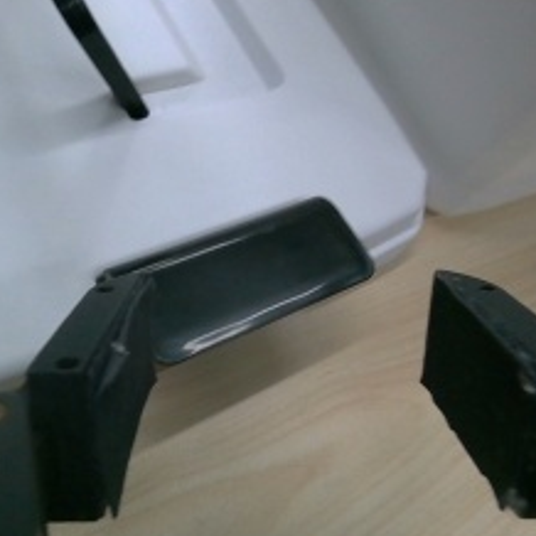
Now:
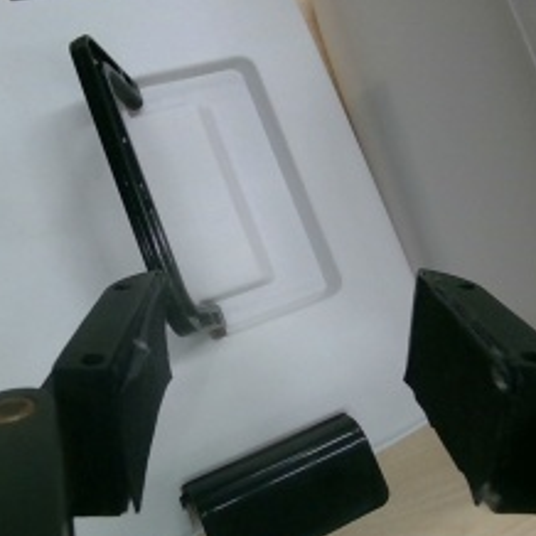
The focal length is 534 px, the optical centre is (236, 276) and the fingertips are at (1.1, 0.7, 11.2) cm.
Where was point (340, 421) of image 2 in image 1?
[305, 197]
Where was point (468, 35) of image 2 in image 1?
out of view
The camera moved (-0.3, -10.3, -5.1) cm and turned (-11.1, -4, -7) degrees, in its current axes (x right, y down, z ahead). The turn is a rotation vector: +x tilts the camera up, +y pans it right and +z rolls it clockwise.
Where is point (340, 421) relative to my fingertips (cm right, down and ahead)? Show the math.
Match in image 1: (305, 197)
Lens distortion: small
Corrected for the turn = (305, 197) rotated by (11.1, 4, 7) degrees = (364, 97)
Shift in y = 97 − 421 = -324 px
Pixels from centre = 97 − 276 = -179 px
Depth = (focal length × move down − pixels from centre × move ahead) / shift = (534 × (-10.3) − (-179) × (-5.1)) / (-324) = (-5500.2 − 912.9) / (-324) = -6413.1 / (-324) = 19.8 cm
Right of the camera = (x − centre x) × depth / focal length = (340 − 236) × 19.8 / 534 = 3.9 cm
Down from the camera = (y − centre y) × depth / focal length = (421 − 276) × 19.8 / 534 = 5.4 cm
Offset = (right, down, depth) − fingertips = (3.9, 5.4, 19.8) − (1.1, 0.7, 11.2) = (2.8, 4.7, 8.6) cm
Would closing now pinch that exact spot? no
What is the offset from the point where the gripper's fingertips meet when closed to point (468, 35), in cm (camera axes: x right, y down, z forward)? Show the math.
Match in image 1: out of view, so can't triangulate
Estimated depth ≈ 16.8 cm
Right of the camera ≈ 7.4 cm
Down from the camera ≈ -7.7 cm
Offset = (right, down, depth) − fingertips = (7.4, -7.7, 16.8) − (1.1, 0.7, 11.2) = (6.3, -8.4, 5.6) cm
Would closing now pinch that exact spot? no
